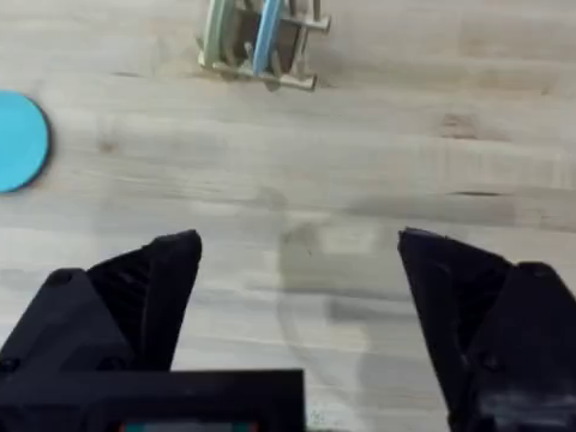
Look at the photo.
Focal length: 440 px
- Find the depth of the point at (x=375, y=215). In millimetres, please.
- 470mm
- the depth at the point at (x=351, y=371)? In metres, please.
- 0.467m
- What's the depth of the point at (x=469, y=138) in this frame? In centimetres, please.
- 46.6cm
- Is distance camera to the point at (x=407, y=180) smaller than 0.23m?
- No
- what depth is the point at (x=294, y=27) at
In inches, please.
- 18.7in
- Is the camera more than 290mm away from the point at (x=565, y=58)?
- Yes
